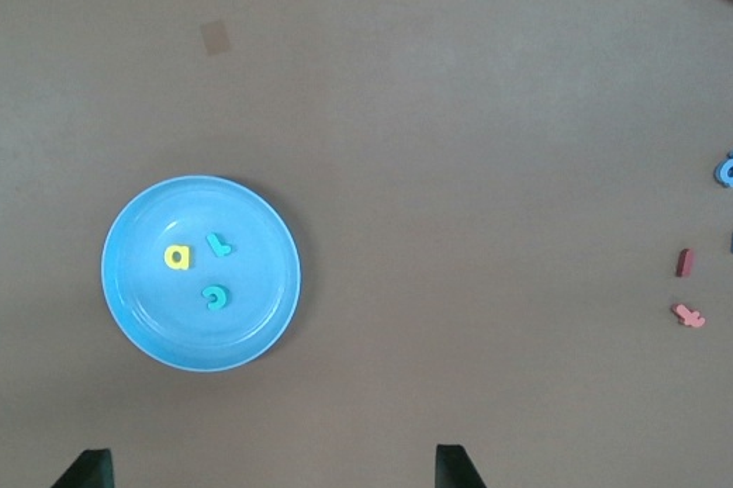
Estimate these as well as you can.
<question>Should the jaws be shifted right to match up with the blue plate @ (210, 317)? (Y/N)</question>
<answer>N.</answer>
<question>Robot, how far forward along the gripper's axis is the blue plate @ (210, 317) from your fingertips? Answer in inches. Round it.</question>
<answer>16</answer>
